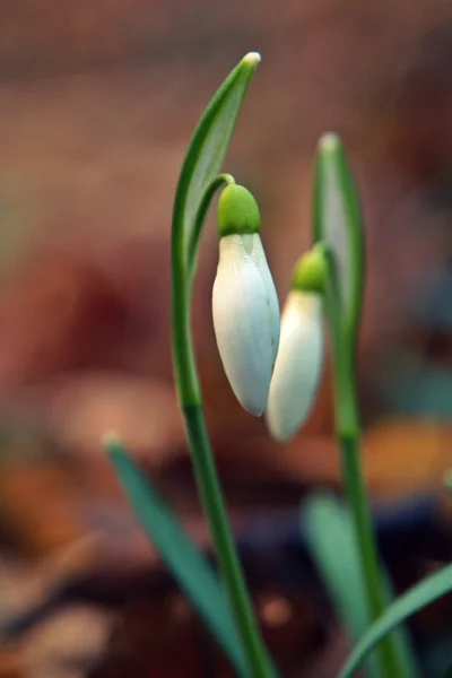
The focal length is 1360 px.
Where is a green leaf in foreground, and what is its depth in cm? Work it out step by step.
Pixel: (177, 552)
Endpoints: (107, 439), (245, 676)
Apparent size = sqrt((245 - 107)^2 + (676 - 439)^2) = 274 px
Real size: about 3.3 cm
Depth = focal length * real size / apparent size = 1360 * 3.3 / 274 = 16.4 cm
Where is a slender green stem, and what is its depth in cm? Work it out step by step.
Pixel: (206, 453)
Endpoints: (175, 229), (250, 677)
Apparent size = sqrt((250 - 175)^2 + (677 - 229)^2) = 454 px
Real size: about 4.6 cm
Depth = focal length * real size / apparent size = 1360 * 4.6 / 454 = 13.8 cm
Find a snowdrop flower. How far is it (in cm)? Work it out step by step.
Pixel: (244, 302)
Endpoints: (235, 184), (255, 415)
Apparent size = sqrt((255 - 235)^2 + (415 - 184)^2) = 232 px
Real size: about 2.2 cm
Depth = focal length * real size / apparent size = 1360 * 2.2 / 232 = 12.9 cm
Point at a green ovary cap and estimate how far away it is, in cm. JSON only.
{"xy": [237, 211], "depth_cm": 13.2}
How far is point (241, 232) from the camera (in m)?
0.132
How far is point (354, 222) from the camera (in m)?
0.161
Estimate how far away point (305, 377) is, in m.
0.149
